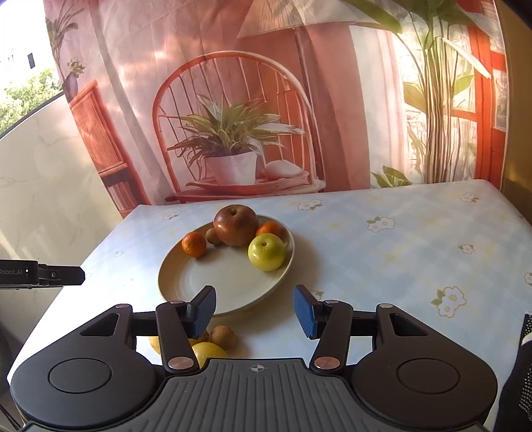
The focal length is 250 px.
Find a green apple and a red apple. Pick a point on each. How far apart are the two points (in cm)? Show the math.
Green apple: at (266, 251), depth ≈ 29.6 cm
Red apple: at (235, 222), depth ≈ 34.5 cm
Offset in the image plane ≈ 5.4 cm
Depth offset = 34.5 - 29.6 = 4.9 cm
Total distance = √(offset in the image plane² + depth offset²) = √(5.4² + 4.9²) = 7.3 cm
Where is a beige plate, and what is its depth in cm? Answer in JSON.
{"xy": [241, 285], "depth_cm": 31.1}
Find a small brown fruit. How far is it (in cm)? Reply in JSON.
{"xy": [222, 335], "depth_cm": 23.4}
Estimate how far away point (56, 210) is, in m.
0.818
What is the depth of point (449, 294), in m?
0.207
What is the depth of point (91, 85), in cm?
51.4
